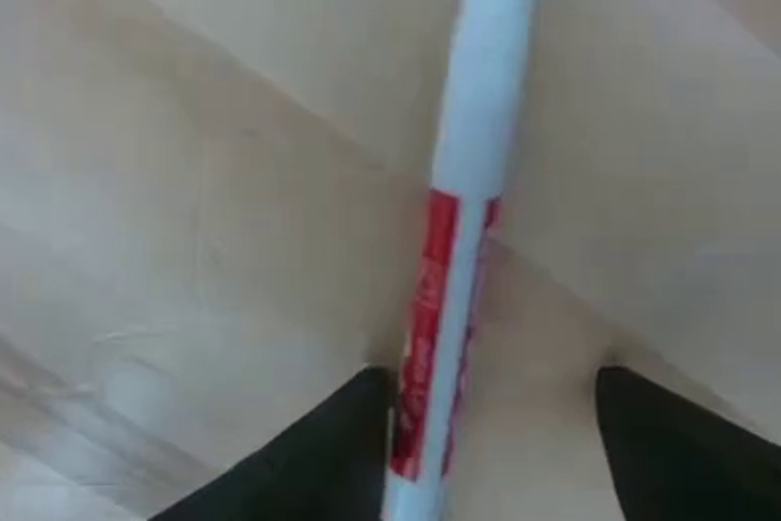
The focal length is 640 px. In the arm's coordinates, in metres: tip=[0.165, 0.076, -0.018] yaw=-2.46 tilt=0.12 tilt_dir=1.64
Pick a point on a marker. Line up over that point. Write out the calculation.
Marker: pixel (443, 296)
Going straight down, the gripper lands at: (496, 386)
Gap right in the picture ≈ -0.008 m
Gap up in the picture ≈ 0.023 m
Picture right, in the arm's axes = (cos(yaw), sin(yaw)) = (cos(-2.46), sin(-2.46)) = (-0.777, -0.630)
Picture up, in the arm's axes = (-sin(yaw), cos(yaw)) = (0.630, -0.777)
Move = gap right * picture right + gap up * picture up = -0.008 * (-0.777, -0.630) + 0.023 * (0.630, -0.777) = (0.021, -0.013) m
New position = tip + move = (0.165, 0.076) + (0.021, -0.013) = (0.186, 0.063) m
Length of the move = sqrt(0.021^2 + (-0.013)^2) = 0.025 m
Lined up to begin with (within 0.02 m)? 0.025 >= 0.02, so no
